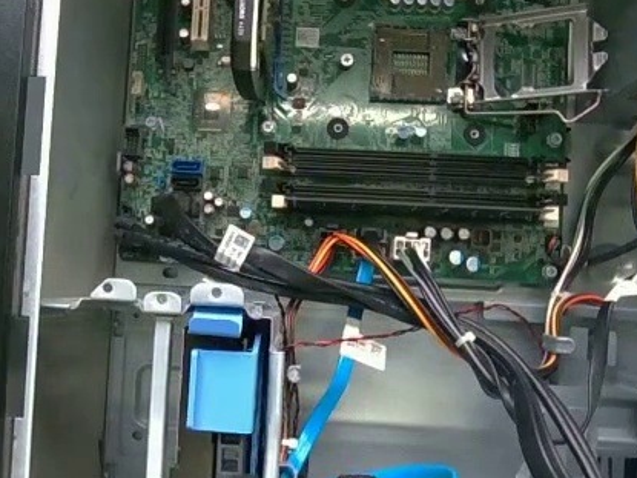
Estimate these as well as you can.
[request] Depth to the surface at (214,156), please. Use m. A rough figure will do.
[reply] 0.34m
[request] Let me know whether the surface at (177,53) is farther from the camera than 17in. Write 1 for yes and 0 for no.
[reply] 0
